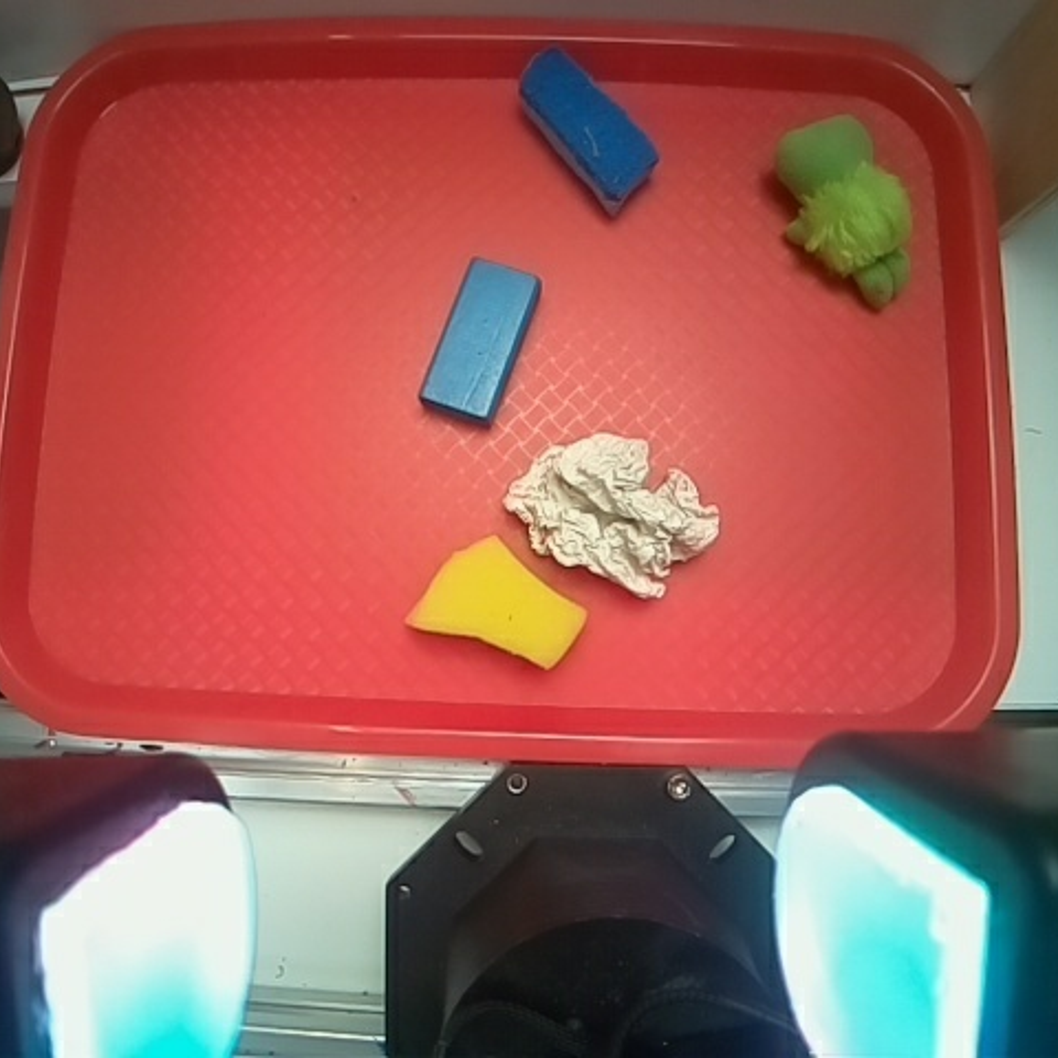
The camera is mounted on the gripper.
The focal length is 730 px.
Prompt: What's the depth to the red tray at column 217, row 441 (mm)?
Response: 308 mm.

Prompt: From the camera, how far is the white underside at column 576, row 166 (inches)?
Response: 12 in.

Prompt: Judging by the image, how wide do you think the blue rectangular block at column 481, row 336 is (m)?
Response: 0.03 m.

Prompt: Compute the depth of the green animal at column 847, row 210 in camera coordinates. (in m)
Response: 0.28 m.

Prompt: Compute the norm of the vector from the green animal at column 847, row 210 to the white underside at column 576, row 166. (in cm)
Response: 11 cm.

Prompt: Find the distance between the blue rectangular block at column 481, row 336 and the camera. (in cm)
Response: 30 cm.

